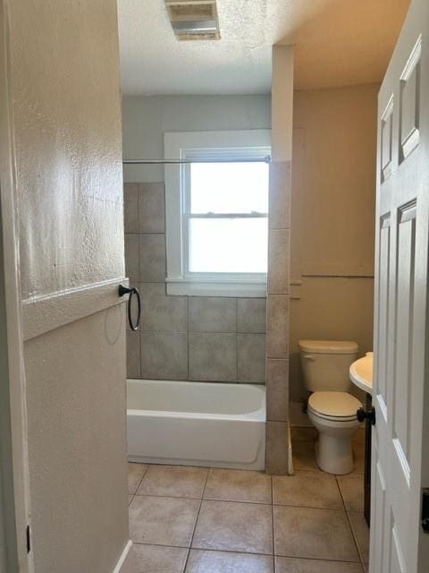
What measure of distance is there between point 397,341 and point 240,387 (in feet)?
7.50

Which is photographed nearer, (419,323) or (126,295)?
(419,323)

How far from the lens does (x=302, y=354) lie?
10.1 ft

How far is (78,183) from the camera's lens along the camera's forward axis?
127cm

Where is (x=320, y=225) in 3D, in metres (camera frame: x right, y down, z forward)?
(0.80, -0.46, 3.20)

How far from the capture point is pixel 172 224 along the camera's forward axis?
327 cm

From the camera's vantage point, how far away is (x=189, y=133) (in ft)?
10.5

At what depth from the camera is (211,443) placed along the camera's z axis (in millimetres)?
2740

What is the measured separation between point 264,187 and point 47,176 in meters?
2.31

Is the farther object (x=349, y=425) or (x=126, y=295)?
(x=349, y=425)

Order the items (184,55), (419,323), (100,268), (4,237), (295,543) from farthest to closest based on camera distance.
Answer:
(184,55) → (295,543) → (100,268) → (419,323) → (4,237)

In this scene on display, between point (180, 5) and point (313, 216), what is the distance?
5.56 feet

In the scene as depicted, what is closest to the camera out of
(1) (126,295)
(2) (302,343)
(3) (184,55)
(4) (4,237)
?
(4) (4,237)

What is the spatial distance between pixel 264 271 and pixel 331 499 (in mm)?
1588

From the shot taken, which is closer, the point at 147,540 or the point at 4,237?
the point at 4,237

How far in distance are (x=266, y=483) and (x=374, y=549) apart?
46.1 inches

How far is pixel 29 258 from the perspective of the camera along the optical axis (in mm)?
1013

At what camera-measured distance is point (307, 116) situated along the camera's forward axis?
3.13 metres

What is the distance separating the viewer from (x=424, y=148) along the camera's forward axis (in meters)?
0.77

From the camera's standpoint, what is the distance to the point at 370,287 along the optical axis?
3.19 m

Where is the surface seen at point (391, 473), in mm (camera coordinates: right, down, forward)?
(470, 493, 1126)

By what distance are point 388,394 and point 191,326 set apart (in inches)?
87.8

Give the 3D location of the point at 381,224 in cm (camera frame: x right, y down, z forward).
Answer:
(55, -21, 141)
